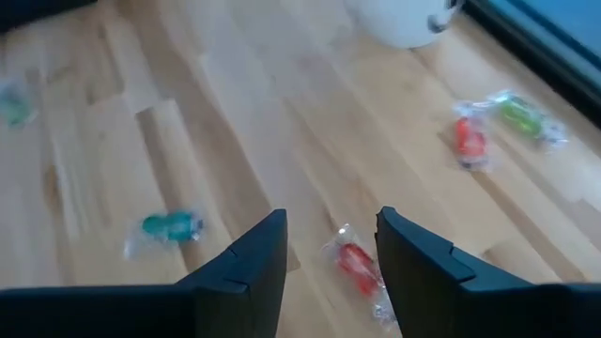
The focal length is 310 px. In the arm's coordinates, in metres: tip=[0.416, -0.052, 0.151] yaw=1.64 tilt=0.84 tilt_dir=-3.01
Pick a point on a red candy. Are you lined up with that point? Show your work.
Red candy: at (357, 266)
Where the gripper would land if lowered vertically: (332, 281)
Error right in the picture: about 0.021 m
Error up in the picture: about 0.012 m
Picture right, in the arm's axes = (cos(yaw), sin(yaw)) = (cos(1.64), sin(1.64)) = (-0.069, 0.998)
Picture up, in the arm's axes = (-sin(yaw), cos(yaw)) = (-0.998, -0.069)
Move = error right * picture right + error up * picture up = 0.021 * (-0.069, 0.998) + 0.012 * (-0.998, -0.069) = (-0.013, 0.020) m
New position = tip + move = (0.416, -0.052) + (-0.013, 0.020) = (0.403, -0.032) m
Length of the move = sqrt((-0.013)^2 + 0.020^2) = 0.024 m
Lined up (within 0.02 m)? 0.024 >= 0.02, so no
